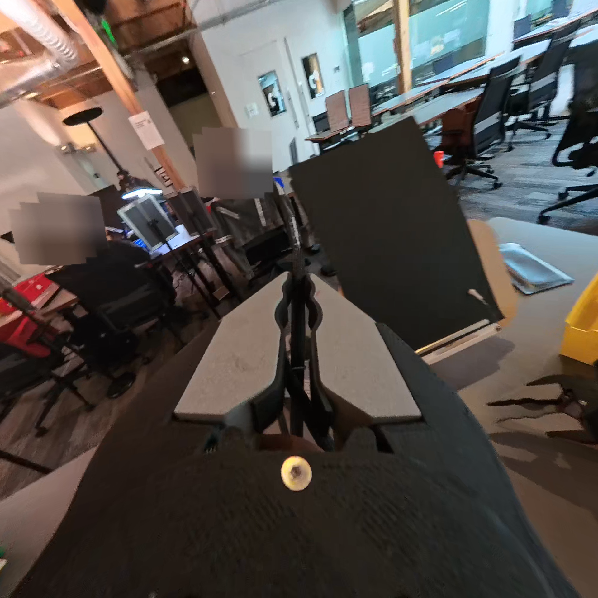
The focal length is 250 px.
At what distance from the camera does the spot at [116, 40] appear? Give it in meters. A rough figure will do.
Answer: Relative to the camera, the spot at [116, 40] sits at a depth of 4.66m.
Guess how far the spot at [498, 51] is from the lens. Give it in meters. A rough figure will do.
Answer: The distance from the camera to the spot at [498, 51] is 4.62m.
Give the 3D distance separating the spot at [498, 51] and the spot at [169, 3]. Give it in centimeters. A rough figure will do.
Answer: The spot at [169, 3] lies at a distance from the spot at [498, 51] of about 589cm.
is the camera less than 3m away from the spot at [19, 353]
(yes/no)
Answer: yes
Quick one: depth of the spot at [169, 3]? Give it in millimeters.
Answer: The camera is separated from the spot at [169, 3] by 4225mm.
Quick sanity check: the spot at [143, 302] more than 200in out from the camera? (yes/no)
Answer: no
